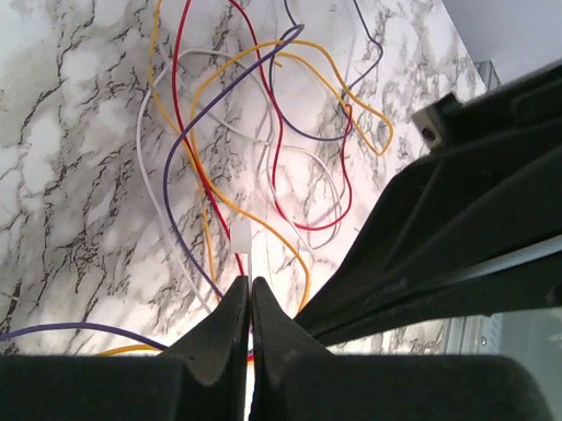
What's the extra depth of pixel column 282, row 13 beyond pixel column 193, row 241? Report lengths in millimeters. Tell me briefly.
Around 96 millimetres deeper.

When you look at this photo, can you tell me which of the two, pixel column 237, row 58 or pixel column 534, row 316, is positioned farther away from the camera that took it? Tell me briefly.
That's pixel column 534, row 316.

Of pixel column 439, row 117 and pixel column 449, row 266, which is a longer way from the camera? Tell me briefly.
The farther one is pixel column 439, row 117.

What's the spatial distance between pixel column 534, row 316 and pixel column 282, row 13? Report lengths in millimeters. Tell me briefly.
My estimate is 537 millimetres.

What's the distance from my viewpoint to pixel column 142, row 112? Report lengths in millimeters. Tell me briefly.
Its depth is about 209 millimetres.

